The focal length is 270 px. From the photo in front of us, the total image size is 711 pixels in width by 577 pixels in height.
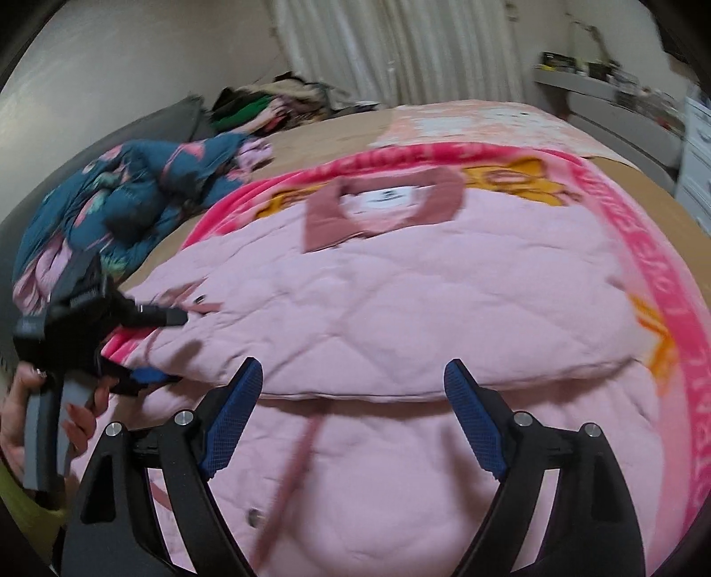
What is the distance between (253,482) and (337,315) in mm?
139

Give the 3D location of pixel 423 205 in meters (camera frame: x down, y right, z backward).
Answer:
(-0.110, 0.089, -0.328)

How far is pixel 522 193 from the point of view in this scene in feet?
1.17

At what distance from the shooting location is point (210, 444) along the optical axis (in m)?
0.06

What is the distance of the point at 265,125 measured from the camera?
5.414 feet

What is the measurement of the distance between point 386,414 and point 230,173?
90.8 cm

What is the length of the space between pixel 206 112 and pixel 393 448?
2417 millimetres

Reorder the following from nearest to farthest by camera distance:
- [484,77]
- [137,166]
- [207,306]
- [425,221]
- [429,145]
1. [207,306]
2. [425,221]
3. [429,145]
4. [137,166]
5. [484,77]

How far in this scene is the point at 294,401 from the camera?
19.1 centimetres

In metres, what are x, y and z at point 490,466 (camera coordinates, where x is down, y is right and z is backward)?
(0.054, 0.042, -0.063)

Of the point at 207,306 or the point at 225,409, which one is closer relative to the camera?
the point at 225,409

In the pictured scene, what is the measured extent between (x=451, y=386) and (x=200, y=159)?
0.91m

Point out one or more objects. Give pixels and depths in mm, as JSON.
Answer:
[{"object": "quilted pink jacket", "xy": [400, 302], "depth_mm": 189}]

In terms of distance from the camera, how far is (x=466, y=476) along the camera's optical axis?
0.399 ft

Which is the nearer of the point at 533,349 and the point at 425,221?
the point at 533,349

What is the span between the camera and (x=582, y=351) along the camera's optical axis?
118mm

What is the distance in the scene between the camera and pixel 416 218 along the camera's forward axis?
31.5 centimetres

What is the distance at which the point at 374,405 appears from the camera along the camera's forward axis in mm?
174
